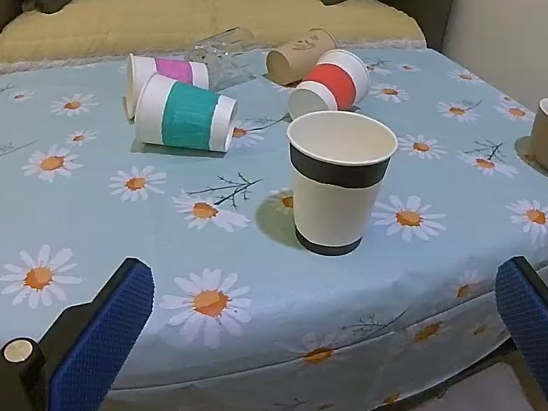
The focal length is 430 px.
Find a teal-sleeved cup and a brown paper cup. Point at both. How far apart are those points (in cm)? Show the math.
Teal-sleeved cup: pixel (185, 124), depth ~ 38.5 cm
Brown paper cup: pixel (299, 56), depth ~ 56.5 cm
Gap across the image ~ 13.7 cm
Depth gap = 56.5 - 38.5 = 18.0 cm
Total distance = sqrt(gap across the image**2 + depth gap**2) = sqrt(13.7**2 + 18.0**2) = 22.6 cm
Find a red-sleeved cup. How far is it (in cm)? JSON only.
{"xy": [330, 90], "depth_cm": 46.0}
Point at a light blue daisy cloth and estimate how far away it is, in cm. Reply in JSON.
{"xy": [62, 207], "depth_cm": 31.5}
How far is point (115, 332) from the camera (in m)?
0.086
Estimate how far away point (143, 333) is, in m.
0.232
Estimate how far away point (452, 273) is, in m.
0.319
